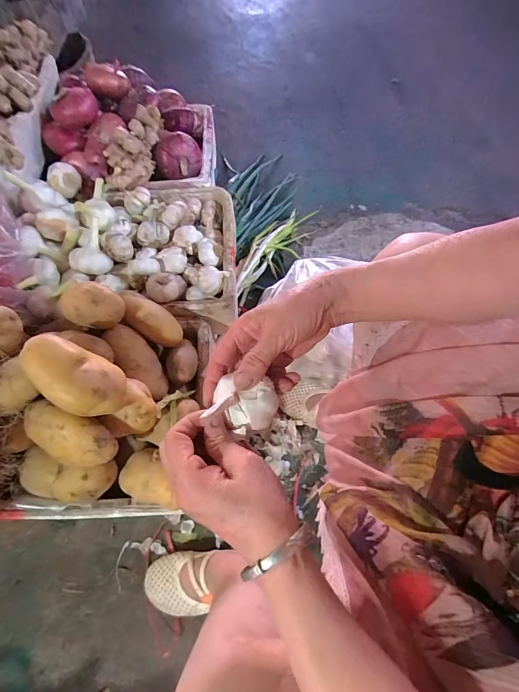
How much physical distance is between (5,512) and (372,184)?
46.92 inches

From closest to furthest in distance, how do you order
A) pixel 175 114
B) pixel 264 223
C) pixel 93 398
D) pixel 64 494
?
pixel 93 398, pixel 64 494, pixel 175 114, pixel 264 223

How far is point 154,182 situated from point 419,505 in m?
0.735

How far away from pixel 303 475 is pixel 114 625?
0.439 m

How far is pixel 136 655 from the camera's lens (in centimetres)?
60.0

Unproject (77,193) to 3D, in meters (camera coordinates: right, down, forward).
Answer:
(-0.369, -0.310, 0.680)

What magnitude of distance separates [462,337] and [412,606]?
0.240 meters

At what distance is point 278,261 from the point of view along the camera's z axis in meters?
0.932

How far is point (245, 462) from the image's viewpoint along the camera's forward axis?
0.819 ft

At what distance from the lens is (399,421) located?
13.97 inches

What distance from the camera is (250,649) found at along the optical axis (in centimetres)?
27.8

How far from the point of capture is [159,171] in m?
0.705

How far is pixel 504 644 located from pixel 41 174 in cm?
95.5

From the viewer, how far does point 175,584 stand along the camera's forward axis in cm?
60.0

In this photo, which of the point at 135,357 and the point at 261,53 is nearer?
the point at 135,357

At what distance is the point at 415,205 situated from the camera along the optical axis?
1.012m

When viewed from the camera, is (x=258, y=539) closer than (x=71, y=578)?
Yes

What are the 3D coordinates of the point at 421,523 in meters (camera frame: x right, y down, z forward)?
(0.145, 0.159, 0.300)

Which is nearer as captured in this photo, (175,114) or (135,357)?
(135,357)

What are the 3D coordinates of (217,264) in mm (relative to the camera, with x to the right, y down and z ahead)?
(-80, -153, 632)

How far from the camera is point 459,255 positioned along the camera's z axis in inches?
11.89

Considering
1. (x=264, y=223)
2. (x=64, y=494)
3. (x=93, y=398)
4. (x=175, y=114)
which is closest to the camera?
(x=93, y=398)

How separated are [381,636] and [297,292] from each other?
27.9 centimetres
